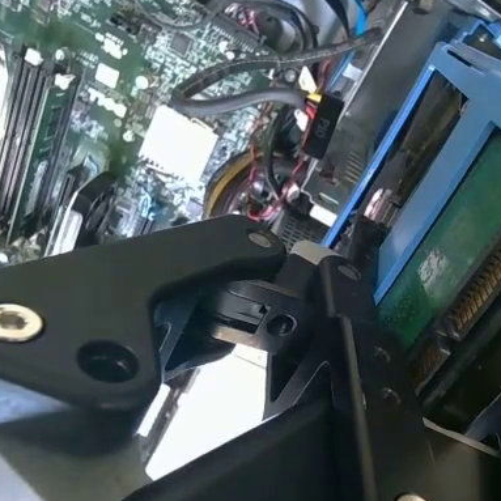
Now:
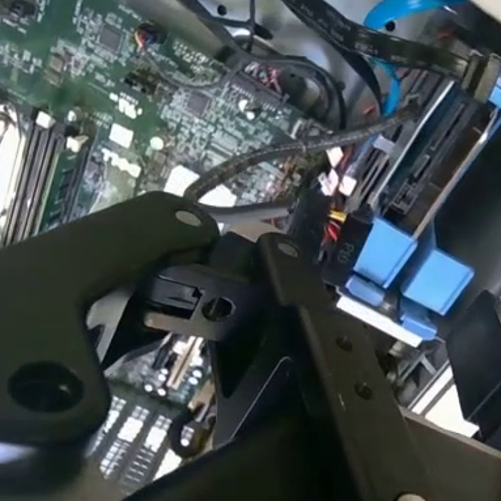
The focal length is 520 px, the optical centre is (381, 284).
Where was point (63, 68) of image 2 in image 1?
[50, 8]
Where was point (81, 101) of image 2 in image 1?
[68, 41]
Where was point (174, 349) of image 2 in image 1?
hidden
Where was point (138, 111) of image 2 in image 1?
[123, 52]
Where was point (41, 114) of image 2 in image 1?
[29, 51]
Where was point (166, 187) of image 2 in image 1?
[152, 126]
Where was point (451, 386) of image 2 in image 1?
hidden
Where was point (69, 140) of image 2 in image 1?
[58, 77]
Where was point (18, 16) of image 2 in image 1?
out of view
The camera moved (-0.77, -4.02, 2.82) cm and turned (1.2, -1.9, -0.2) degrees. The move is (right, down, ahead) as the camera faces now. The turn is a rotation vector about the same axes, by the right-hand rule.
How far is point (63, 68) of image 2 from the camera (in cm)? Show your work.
Match in image 1: (50, 8)
Lens distortion: small
Corrected for the turn = (50, 8) rotated by (-1.2, 1.9, 0.2) degrees = (78, 26)
Parallax in y = 26 - 68 = -42 px
Pixels from centre = 26 - 284 = -258 px
Depth = (focal length * move down - pixels from centre * move ahead) / parallax = (520 * (-4.02) - (-258) * 2.82) / (-42) = (-2090.4 - (-727.56)) / (-42) = -1362.84 / (-42) = 32.4 cm
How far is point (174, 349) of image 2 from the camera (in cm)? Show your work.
Match in image 1: hidden, so can't triangulate
Estimated depth ≈ 40.9 cm
